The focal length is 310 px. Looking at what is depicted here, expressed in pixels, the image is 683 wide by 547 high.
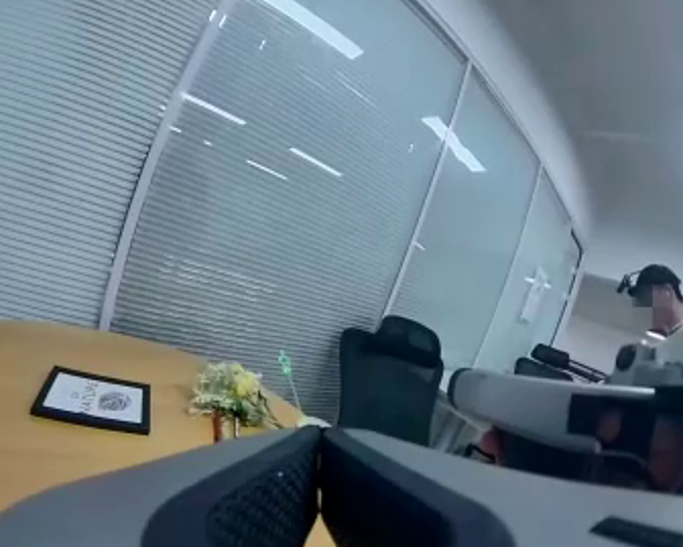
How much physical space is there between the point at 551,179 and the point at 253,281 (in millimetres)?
2432

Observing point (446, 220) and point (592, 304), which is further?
point (592, 304)

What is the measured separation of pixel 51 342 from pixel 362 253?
42.15 inches

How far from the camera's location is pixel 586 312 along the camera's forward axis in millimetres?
3267

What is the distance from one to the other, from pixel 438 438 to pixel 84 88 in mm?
2632

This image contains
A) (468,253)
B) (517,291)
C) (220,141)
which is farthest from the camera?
(517,291)

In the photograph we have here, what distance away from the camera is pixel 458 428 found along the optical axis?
2161 mm

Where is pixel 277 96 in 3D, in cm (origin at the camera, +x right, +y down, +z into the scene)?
(-19.9, -57.7, 90.4)

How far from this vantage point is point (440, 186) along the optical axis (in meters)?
1.429

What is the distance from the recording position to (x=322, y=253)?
113.7 cm

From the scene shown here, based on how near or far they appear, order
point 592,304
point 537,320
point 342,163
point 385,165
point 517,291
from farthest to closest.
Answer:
point 592,304 > point 537,320 > point 517,291 > point 385,165 > point 342,163

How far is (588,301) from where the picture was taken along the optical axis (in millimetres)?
3264

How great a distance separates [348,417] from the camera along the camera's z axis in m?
1.105

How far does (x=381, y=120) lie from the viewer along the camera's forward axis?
1.156 meters

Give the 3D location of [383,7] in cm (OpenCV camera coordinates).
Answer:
(19.2, -109.7, 104.2)

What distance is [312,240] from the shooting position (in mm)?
1099

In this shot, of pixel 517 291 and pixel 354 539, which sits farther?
pixel 517 291

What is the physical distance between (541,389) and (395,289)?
4.195 ft

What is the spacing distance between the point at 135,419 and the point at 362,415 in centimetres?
87.4

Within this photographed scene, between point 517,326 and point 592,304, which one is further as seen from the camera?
point 592,304

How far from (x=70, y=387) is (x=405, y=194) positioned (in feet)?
4.276

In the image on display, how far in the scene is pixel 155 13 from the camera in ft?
2.069

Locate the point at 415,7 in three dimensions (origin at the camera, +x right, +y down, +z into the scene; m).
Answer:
(0.357, -1.200, 1.131)
